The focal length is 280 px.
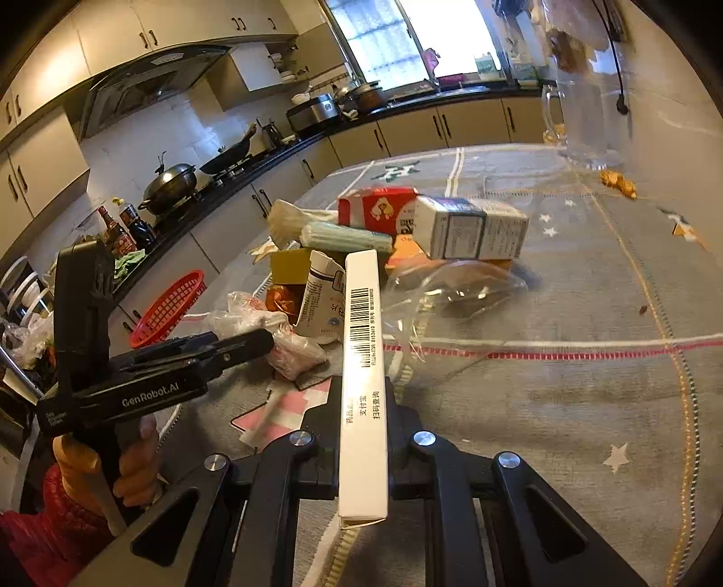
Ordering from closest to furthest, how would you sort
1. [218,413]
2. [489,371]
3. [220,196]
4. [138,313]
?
[489,371], [218,413], [138,313], [220,196]

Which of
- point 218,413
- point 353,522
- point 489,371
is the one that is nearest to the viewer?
point 353,522

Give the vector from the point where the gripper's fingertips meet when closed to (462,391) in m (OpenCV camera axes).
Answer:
(0.063, 0.011, 0.024)

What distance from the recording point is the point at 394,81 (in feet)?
5.144

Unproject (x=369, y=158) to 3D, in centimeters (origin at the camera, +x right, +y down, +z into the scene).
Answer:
(8.1, -96.4, 155.6)

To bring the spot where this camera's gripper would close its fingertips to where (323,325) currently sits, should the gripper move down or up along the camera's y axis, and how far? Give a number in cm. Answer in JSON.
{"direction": "up", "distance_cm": 2.7}

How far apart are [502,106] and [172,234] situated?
1.624 m

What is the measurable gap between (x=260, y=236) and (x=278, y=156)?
1.015 metres

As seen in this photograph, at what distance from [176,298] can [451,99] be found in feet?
5.000

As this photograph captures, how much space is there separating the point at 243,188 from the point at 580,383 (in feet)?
4.240

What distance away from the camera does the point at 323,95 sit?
54.14 inches

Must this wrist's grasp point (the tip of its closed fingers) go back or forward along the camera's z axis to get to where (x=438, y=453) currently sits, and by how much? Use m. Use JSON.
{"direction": "back", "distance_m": 0.062}

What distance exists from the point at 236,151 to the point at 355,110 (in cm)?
102.7

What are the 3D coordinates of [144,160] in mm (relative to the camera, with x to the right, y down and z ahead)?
(-1165, -828, 1014)

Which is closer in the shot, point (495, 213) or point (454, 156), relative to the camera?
point (495, 213)

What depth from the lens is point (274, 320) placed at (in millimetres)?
202

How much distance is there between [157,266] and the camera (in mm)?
787

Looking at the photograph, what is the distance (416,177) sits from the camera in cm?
43.5

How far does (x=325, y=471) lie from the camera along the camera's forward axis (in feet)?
0.223

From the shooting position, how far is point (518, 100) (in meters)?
0.911

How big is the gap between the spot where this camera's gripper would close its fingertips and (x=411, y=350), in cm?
7.2

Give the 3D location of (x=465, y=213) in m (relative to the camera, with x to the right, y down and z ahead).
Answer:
(0.069, -0.062, 0.158)

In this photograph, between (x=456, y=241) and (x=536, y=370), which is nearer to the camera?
(x=536, y=370)

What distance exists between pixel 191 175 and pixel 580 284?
1.435m

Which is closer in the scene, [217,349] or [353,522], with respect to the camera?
[353,522]

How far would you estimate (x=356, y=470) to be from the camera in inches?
2.65

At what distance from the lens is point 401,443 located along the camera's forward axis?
0.251 feet
